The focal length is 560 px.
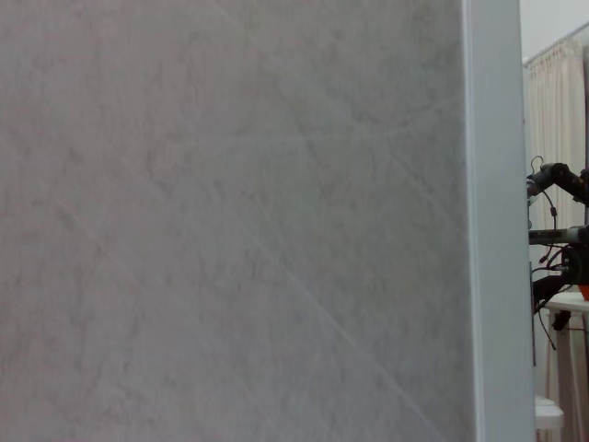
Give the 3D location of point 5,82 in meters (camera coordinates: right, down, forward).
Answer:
(-0.267, -0.127, 0.510)

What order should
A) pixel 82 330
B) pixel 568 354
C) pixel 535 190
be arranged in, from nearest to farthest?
pixel 82 330 < pixel 535 190 < pixel 568 354

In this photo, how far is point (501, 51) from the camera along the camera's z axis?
0.560 meters

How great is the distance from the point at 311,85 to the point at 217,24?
0.347 feet

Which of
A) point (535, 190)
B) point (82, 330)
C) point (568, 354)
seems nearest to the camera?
point (82, 330)

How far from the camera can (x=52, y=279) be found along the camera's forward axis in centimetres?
50.5

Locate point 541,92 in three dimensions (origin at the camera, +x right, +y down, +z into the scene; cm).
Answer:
(108.9, -58.7, 254.6)

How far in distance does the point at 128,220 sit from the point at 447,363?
33.2 cm

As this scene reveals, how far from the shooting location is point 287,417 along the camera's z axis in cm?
52.4

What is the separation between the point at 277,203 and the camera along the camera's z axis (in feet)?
1.741

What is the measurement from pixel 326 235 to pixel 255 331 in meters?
0.113

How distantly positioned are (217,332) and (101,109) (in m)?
0.233

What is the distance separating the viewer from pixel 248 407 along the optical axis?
0.520 metres

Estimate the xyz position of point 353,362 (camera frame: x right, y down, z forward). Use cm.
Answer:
(5.1, 13.3, 53.1)

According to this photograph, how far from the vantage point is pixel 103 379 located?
0.507 meters

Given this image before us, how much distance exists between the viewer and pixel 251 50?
53.7 centimetres

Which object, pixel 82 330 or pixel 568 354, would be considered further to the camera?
pixel 568 354

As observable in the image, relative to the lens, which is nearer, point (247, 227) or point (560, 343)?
point (247, 227)

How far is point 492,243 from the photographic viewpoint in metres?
0.547

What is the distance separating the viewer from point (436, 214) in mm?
547

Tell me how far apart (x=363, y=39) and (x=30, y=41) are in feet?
1.021

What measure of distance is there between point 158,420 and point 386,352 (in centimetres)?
22.0
